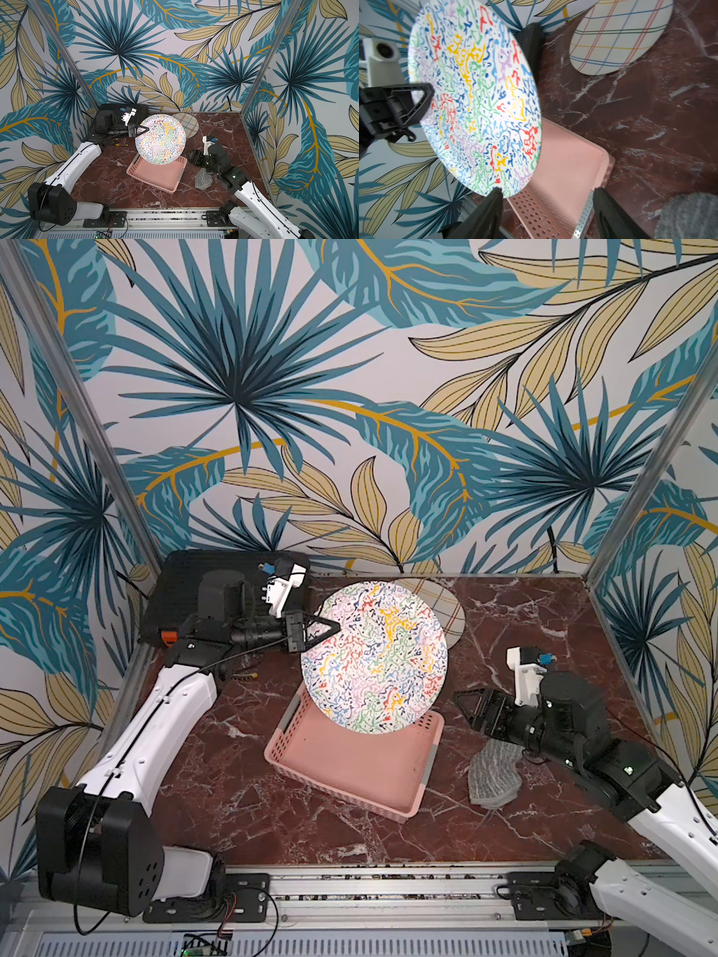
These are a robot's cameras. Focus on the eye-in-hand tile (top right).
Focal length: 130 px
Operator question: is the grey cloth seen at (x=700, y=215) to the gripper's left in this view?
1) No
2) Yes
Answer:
1)
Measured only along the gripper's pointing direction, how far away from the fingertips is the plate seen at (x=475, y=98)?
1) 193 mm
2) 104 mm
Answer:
2)
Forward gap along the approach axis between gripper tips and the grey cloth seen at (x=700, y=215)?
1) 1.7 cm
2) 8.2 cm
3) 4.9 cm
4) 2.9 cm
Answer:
4)
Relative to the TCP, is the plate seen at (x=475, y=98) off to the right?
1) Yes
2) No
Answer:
2)
